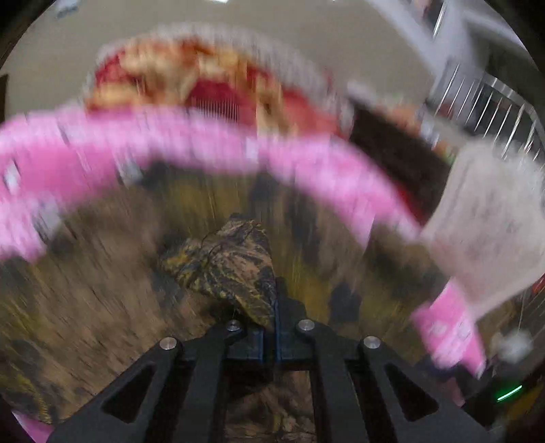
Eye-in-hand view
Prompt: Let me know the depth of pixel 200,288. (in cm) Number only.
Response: 9.9

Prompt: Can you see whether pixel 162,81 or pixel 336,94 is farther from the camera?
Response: pixel 336,94

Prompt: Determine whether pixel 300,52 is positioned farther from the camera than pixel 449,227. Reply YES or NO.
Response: YES.

